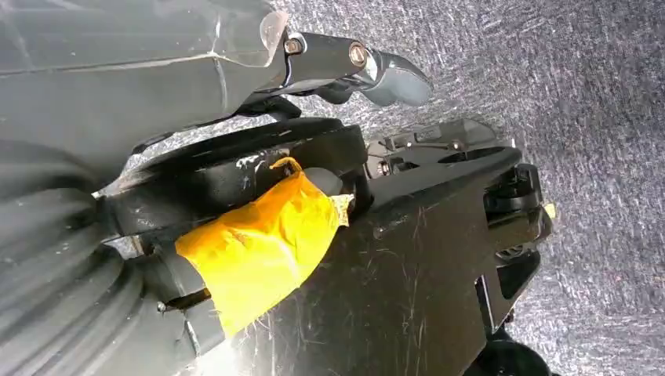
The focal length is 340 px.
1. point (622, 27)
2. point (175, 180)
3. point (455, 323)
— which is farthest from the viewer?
point (622, 27)

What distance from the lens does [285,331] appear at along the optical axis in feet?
0.313

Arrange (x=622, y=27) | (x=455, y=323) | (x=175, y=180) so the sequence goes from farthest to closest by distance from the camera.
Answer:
(x=622, y=27)
(x=455, y=323)
(x=175, y=180)

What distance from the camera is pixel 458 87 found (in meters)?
0.389

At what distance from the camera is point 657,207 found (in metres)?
0.332

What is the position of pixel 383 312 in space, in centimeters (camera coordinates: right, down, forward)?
(1.7, 4.1, 11.3)

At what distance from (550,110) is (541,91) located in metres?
0.022

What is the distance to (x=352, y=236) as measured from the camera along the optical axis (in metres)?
0.107

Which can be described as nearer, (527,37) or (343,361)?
(343,361)

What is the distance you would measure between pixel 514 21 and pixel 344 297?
1.217 ft

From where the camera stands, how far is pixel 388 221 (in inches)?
4.56

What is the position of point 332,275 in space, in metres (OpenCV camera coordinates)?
(0.000, 0.026, 0.103)

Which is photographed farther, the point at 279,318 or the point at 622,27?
the point at 622,27

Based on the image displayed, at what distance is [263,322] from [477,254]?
3.77 inches

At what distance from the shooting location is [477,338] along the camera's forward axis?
142 millimetres

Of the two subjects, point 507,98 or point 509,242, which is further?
point 507,98

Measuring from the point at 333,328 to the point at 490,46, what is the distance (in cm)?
36.9

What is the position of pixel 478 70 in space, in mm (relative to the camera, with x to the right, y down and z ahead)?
(163, -133, 375)

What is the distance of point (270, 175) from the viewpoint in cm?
9.5

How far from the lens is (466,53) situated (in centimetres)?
37.6

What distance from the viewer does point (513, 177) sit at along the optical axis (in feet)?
0.579

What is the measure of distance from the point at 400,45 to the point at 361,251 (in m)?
0.362

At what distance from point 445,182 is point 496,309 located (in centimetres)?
6.5
